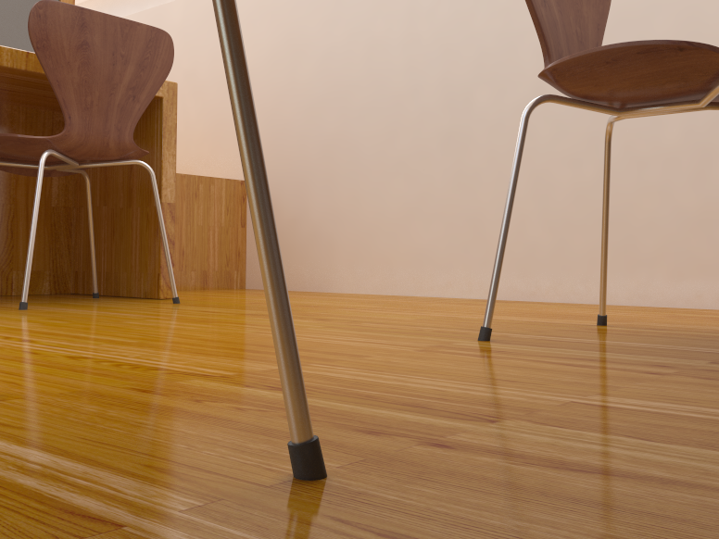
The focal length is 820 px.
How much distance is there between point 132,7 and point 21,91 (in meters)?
2.01

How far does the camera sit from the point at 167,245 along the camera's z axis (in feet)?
6.76

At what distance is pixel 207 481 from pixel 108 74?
1677mm

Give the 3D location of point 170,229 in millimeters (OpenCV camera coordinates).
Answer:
(-526, -112, 2269)

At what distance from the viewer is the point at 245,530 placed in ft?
1.14

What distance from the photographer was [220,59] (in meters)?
3.25

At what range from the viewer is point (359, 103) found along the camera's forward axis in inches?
110

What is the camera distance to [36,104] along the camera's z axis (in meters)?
2.36

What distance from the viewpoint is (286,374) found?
0.42 meters

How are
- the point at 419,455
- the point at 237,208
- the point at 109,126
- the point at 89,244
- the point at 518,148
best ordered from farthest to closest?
1. the point at 237,208
2. the point at 89,244
3. the point at 109,126
4. the point at 518,148
5. the point at 419,455

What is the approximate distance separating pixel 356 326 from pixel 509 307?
73 cm

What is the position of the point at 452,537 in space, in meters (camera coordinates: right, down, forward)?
(0.04, 0.11, 0.34)

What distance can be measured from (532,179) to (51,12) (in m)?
1.35

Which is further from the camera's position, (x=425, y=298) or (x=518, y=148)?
(x=425, y=298)

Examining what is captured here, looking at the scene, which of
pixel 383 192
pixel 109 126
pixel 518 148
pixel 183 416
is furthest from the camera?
pixel 383 192

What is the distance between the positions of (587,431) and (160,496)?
0.30 meters

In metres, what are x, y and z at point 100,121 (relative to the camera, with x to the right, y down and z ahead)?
(-0.61, -0.35, 1.93)

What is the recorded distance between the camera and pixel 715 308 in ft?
6.75

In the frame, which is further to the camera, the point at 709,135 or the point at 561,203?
the point at 561,203

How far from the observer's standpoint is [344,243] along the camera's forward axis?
9.30 feet

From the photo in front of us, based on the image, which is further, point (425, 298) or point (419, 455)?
point (425, 298)

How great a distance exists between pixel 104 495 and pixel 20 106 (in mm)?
2264

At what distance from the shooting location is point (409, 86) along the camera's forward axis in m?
2.65
